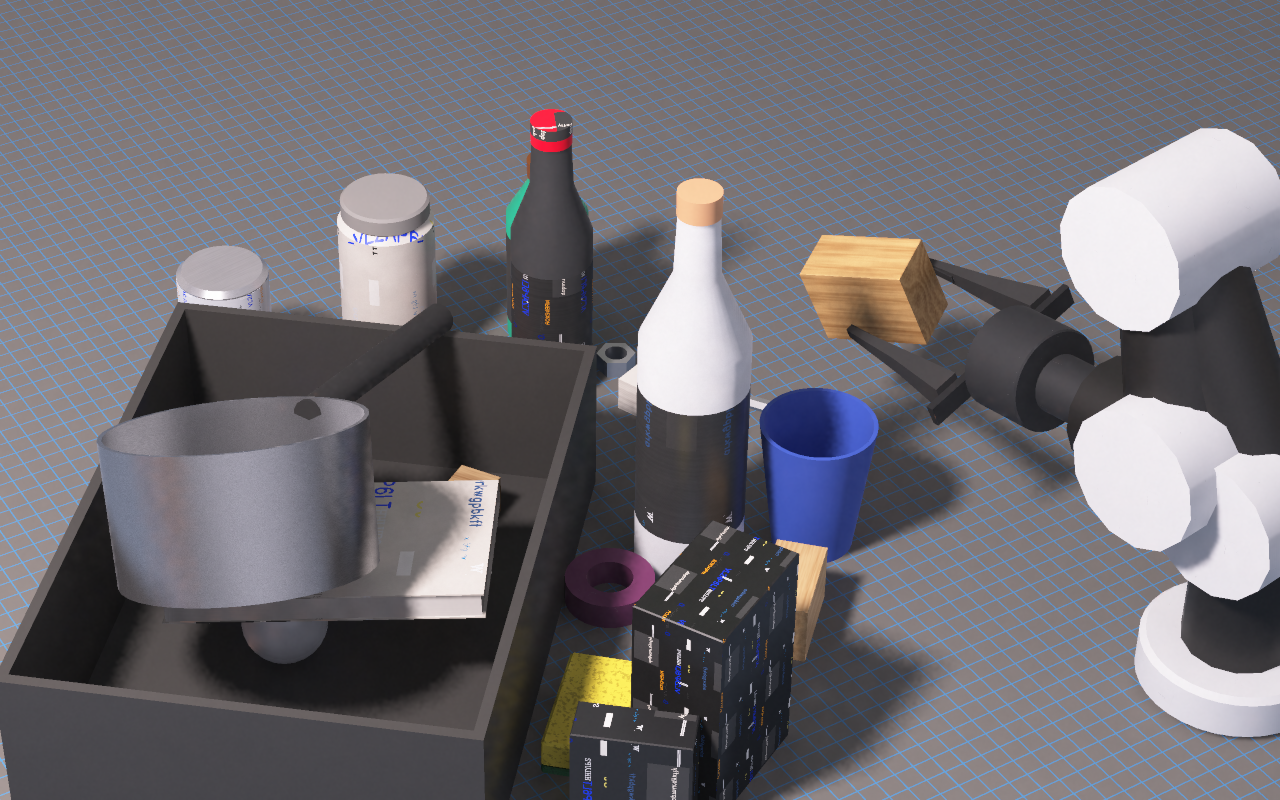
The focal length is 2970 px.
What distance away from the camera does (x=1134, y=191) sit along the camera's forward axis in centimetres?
179.9

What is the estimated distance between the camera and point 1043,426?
198.3 cm

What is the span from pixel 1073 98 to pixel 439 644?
87.9 centimetres

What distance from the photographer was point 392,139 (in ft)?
8.19

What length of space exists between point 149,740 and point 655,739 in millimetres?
305

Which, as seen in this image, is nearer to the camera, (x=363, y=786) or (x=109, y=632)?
(x=363, y=786)

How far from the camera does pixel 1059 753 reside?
75.51 inches

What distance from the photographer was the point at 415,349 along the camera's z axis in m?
2.02

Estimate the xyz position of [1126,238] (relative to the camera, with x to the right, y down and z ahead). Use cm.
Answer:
(29.7, -9.9, 181.2)

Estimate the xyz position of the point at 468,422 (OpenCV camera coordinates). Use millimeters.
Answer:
(-122, 16, 2112)

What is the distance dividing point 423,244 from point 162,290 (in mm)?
275

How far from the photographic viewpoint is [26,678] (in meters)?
1.78

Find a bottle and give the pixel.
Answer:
(691,391)

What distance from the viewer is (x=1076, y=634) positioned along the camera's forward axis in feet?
6.60

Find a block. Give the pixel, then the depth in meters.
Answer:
[874,287], 2.075 meters

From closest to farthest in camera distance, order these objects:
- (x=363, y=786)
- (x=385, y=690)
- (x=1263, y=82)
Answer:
(x=363, y=786)
(x=385, y=690)
(x=1263, y=82)

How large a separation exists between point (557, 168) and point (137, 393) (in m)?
0.34

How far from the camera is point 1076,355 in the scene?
6.487 ft

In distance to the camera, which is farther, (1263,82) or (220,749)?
(1263,82)
